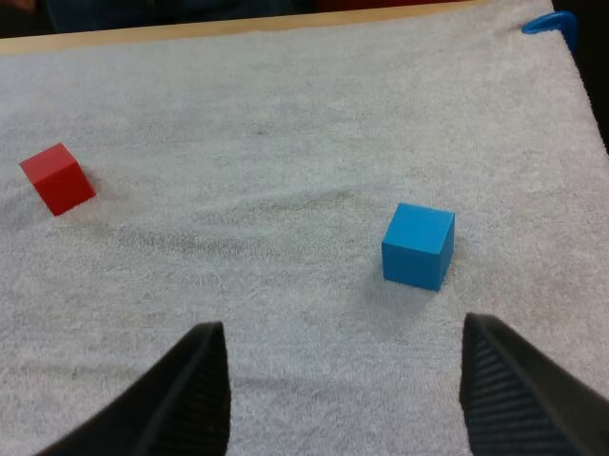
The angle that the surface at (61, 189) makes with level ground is 85 degrees.
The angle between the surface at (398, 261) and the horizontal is 86 degrees.
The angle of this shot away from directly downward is 45 degrees.
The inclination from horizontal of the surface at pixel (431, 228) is 0 degrees.
